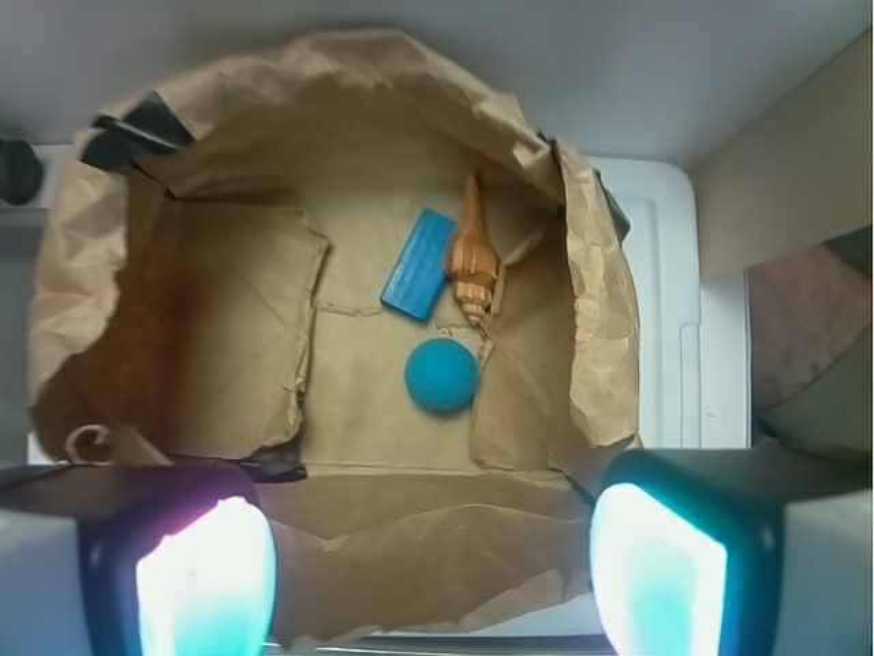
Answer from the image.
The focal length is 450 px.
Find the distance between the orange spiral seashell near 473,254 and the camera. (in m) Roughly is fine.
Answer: About 0.25 m.
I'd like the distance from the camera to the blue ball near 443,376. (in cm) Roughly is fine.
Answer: About 24 cm.
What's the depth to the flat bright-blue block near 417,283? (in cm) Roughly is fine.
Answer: About 26 cm.
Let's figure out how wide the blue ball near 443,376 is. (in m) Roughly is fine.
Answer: About 0.04 m.
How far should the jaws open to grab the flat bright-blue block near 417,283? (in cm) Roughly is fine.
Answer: About 3 cm.
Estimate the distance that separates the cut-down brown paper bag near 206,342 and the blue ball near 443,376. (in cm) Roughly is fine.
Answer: About 14 cm.
